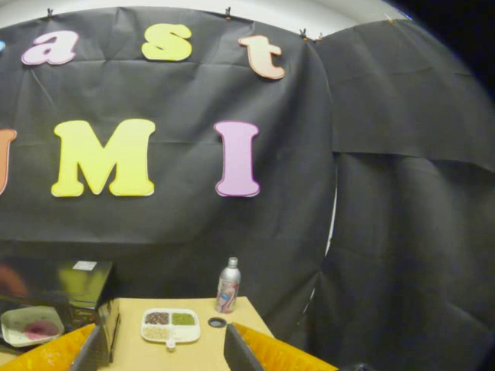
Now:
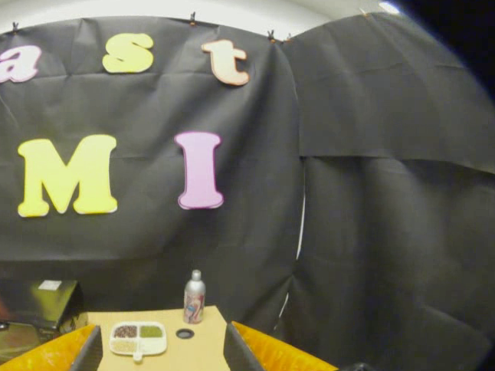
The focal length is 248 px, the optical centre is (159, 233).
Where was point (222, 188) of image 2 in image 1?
[259, 178]
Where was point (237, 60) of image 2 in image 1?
[272, 55]
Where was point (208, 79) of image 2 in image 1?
[245, 71]
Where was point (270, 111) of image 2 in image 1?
[304, 106]
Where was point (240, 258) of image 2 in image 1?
[272, 250]
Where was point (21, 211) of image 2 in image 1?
[54, 191]
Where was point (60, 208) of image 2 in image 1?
[96, 190]
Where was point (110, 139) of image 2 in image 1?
[149, 124]
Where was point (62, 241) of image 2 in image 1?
[95, 223]
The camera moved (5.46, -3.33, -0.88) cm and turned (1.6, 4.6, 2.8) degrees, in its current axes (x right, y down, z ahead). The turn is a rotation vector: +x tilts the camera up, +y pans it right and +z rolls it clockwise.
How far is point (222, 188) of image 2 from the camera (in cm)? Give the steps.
Match in image 1: (259, 178)
Lens distortion: too large to triangulate
Depth by eye ≈ 90.3 cm
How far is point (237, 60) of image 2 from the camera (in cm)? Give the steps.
Match in image 1: (272, 55)
Lens distortion: too large to triangulate
Depth by eye ≈ 85.1 cm
